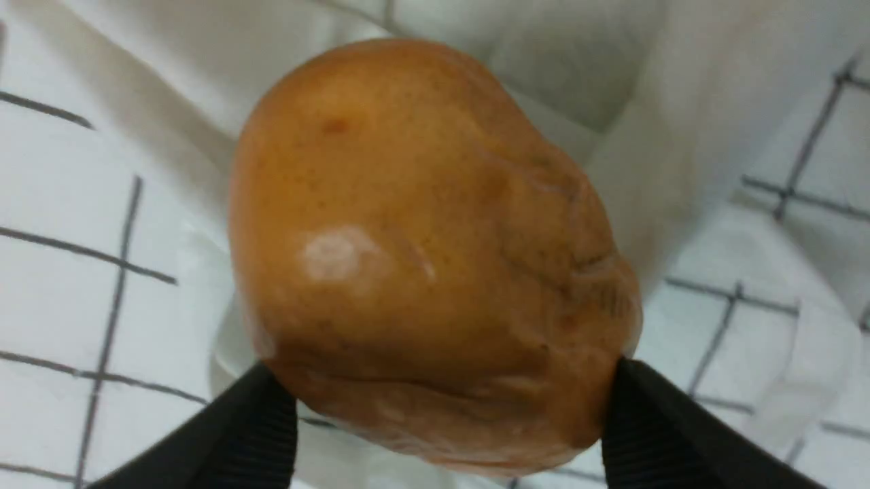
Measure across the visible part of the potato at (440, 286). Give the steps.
Actual size ≈ 7.9 cm
Edges: (262, 97), (590, 445)
Apparent size = √((590 − 262)² + (445 − 97)²) = 478 px
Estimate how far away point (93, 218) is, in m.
0.186
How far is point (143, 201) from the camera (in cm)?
18.5
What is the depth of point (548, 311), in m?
0.095
